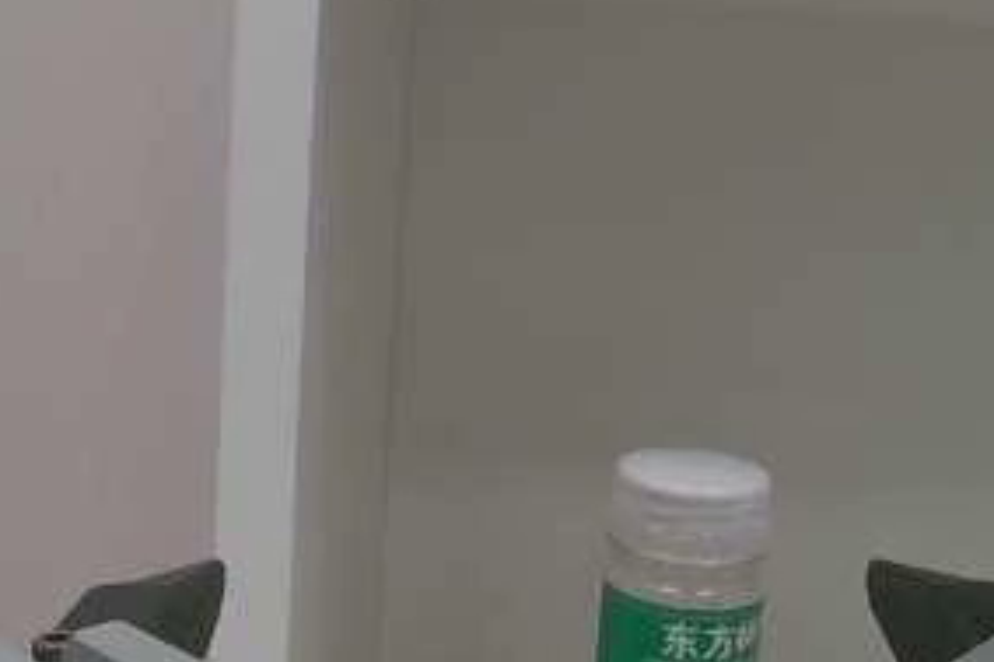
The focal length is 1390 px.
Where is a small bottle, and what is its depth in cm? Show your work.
Pixel: (677, 611)
Edges: (605, 574), (762, 585)
Span in pixels = sqrt((762 - 605)^2 + (585 - 574)^2) = 157 px
Actual span ≈ 3.9 cm
Distance from the camera = focal length * actual span / span in pixels = 1390 * 3.9 / 157 = 34.5 cm
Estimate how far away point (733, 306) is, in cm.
54.3
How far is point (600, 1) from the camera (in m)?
0.517
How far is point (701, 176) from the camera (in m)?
0.537
